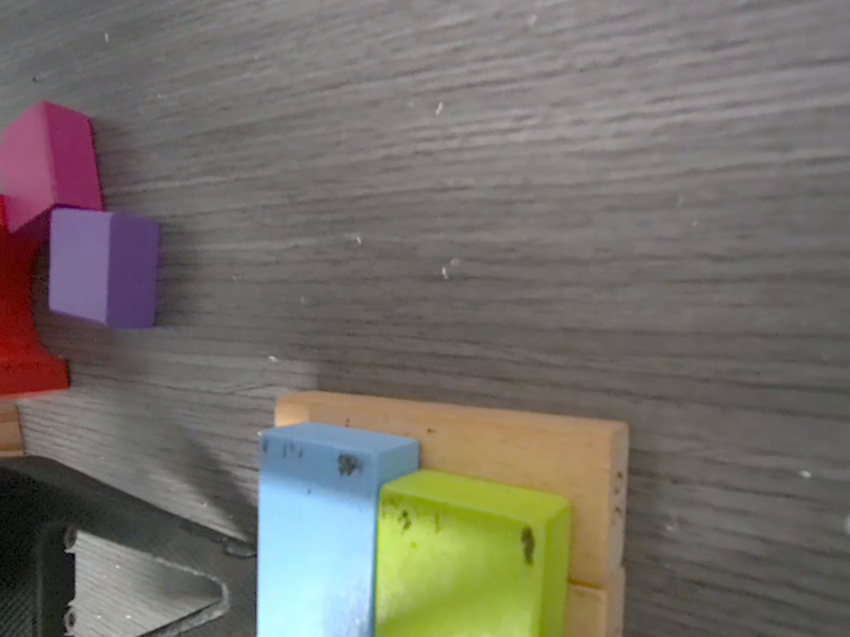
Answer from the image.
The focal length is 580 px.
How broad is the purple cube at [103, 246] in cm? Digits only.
3.3
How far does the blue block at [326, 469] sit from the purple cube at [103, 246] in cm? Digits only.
10.0
